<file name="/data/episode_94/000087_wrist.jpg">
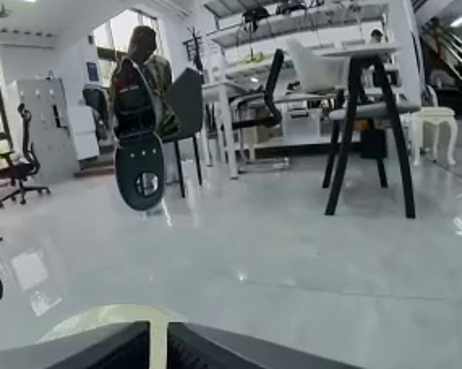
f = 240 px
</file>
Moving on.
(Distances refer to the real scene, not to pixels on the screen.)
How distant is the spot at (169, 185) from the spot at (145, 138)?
about 0.73m
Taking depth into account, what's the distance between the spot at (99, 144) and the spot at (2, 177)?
about 2.56m
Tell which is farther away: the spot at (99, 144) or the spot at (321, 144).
the spot at (99, 144)
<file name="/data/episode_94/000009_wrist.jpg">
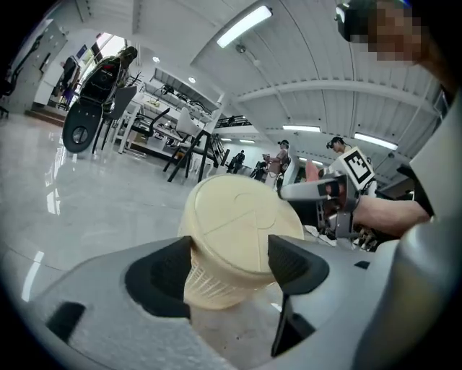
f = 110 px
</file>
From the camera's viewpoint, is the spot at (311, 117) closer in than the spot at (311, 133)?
yes
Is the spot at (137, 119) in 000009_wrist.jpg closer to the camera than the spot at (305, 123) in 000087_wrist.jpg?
yes
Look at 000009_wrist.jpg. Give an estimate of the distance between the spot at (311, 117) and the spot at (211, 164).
about 3.30m
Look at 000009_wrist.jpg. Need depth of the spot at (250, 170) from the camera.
about 5.80m
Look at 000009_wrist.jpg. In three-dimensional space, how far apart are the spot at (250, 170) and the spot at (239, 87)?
about 3.88m
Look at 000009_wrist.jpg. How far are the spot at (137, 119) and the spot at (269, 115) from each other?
about 4.04m
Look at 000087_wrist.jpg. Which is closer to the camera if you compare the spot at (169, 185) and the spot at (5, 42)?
the spot at (169, 185)
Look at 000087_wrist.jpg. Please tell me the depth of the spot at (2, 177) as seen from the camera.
about 2.07m
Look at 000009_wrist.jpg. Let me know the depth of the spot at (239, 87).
about 2.75m
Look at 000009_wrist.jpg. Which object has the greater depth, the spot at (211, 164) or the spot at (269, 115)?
the spot at (269, 115)
